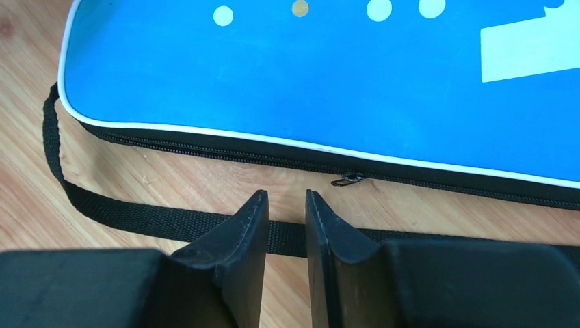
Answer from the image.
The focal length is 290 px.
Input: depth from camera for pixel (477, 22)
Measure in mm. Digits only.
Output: 141
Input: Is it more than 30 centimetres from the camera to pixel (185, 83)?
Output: no
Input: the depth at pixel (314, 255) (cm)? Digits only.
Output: 10.2
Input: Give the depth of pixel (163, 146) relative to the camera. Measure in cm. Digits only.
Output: 17.5
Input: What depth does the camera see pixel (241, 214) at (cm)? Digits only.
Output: 10.8
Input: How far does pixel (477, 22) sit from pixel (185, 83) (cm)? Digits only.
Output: 14.7
